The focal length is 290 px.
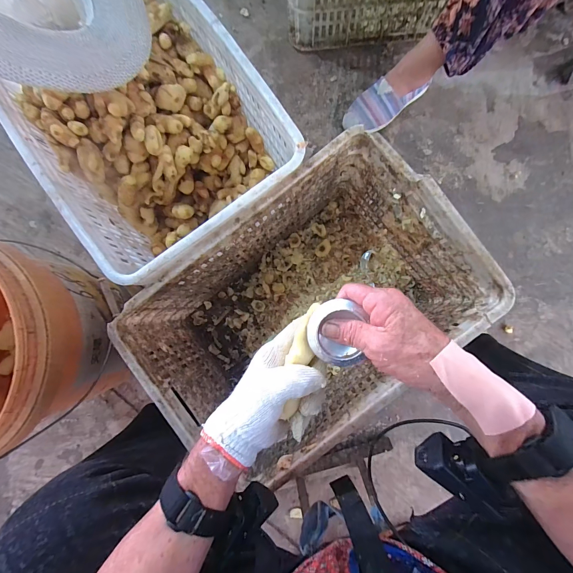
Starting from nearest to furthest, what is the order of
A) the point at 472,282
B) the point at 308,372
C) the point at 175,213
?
the point at 308,372, the point at 472,282, the point at 175,213

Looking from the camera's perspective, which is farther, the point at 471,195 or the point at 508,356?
the point at 471,195

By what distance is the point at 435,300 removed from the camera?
62.0 cm

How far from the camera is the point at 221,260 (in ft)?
1.702

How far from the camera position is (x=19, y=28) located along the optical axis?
375mm

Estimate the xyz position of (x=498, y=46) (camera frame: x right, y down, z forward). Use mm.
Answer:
(525, -595, 719)

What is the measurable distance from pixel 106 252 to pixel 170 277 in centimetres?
10.9

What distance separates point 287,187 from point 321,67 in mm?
515

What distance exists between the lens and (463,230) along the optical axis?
42.1 cm

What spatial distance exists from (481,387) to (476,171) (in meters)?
0.687

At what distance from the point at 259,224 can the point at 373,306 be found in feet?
0.957

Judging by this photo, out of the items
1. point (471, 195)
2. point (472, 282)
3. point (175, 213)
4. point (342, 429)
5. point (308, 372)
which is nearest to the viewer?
point (308, 372)

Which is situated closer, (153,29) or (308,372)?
(308,372)

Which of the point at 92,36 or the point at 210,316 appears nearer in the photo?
the point at 92,36

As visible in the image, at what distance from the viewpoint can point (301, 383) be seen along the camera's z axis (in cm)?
25.6

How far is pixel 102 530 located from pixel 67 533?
0.088 ft

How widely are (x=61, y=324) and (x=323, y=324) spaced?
374 mm

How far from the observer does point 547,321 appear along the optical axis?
0.679 metres

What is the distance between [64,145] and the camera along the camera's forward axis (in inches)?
20.06

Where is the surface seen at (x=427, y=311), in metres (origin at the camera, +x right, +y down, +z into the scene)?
(0.292, 0.053, 0.604)

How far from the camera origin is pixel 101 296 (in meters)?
0.527

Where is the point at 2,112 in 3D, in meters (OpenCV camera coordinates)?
(-0.455, -0.279, 0.466)

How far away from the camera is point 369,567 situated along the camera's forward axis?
292mm
